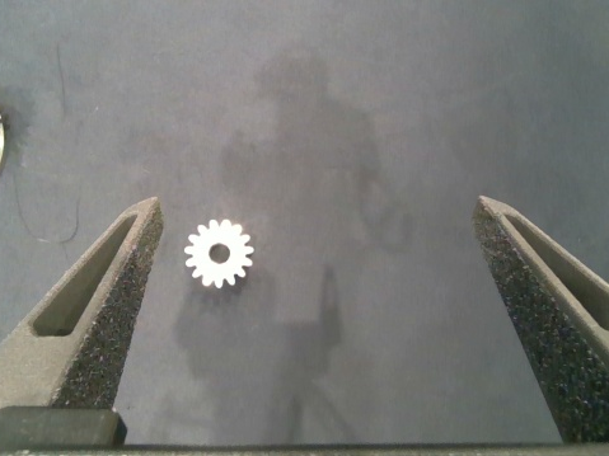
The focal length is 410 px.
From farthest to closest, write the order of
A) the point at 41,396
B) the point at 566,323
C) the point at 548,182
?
the point at 548,182, the point at 566,323, the point at 41,396

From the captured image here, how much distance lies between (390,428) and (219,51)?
1.141 feet

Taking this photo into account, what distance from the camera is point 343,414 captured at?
0.339m

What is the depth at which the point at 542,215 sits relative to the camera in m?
0.386

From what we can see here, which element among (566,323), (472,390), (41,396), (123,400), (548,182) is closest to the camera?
(41,396)

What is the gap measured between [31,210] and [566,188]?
46.2 centimetres

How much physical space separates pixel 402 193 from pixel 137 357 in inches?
10.09

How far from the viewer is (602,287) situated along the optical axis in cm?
9.1

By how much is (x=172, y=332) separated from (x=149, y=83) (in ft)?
0.670

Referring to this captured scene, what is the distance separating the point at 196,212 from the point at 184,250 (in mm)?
46

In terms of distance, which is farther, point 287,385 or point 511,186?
point 511,186

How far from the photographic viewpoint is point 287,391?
332 mm

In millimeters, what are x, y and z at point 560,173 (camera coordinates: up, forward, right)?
(50, 393, 234)

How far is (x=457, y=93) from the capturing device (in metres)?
0.381

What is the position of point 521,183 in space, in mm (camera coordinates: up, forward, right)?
(40, 385, 196)

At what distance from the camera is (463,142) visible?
37.8 centimetres

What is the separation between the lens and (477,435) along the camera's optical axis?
1.172ft

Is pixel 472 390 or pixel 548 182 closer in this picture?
pixel 472 390

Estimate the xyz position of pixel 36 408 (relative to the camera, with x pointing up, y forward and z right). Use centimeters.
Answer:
(-2.9, 6.2, -4.2)

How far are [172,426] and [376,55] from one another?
356 mm

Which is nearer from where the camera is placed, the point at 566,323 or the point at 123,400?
the point at 566,323

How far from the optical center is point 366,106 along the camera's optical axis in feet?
1.198

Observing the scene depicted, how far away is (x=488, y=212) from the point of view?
121mm
